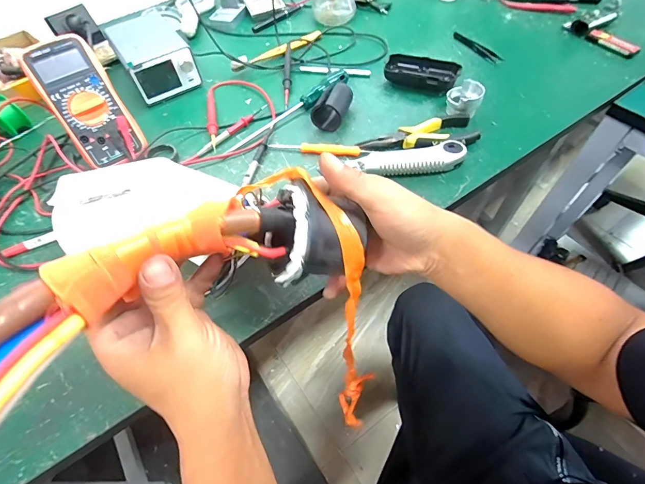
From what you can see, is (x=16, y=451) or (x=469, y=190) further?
(x=469, y=190)

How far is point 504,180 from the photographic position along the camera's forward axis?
1243mm

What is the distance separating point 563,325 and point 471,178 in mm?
196

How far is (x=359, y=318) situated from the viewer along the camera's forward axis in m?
1.150

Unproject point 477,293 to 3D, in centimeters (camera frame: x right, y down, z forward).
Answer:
(13.7, 4.6, 30.4)

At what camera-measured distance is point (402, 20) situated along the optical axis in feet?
2.220

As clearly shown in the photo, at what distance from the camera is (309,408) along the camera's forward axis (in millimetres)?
1002

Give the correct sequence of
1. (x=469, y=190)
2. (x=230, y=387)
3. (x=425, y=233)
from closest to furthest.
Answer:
(x=230, y=387) < (x=425, y=233) < (x=469, y=190)

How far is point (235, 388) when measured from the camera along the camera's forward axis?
0.222m

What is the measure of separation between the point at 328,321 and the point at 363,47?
2.623ft

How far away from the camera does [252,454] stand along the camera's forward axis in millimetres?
234

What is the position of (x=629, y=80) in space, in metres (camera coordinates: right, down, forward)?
(0.463, -0.243, 0.529)

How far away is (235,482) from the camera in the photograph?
214 mm

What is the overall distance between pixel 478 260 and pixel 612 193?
4.569 ft

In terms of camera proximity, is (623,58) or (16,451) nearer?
(16,451)

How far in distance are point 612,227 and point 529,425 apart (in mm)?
1220

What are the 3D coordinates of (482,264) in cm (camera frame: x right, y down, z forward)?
(13.2, 1.9, 28.5)

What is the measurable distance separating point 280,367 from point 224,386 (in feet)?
3.032

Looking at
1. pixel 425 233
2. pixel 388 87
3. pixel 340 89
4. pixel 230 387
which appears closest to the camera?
pixel 230 387

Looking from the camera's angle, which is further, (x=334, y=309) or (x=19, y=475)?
(x=334, y=309)

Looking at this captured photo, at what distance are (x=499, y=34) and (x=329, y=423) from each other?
1.007m

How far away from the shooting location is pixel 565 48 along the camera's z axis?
590 millimetres

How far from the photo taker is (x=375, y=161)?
0.425 metres
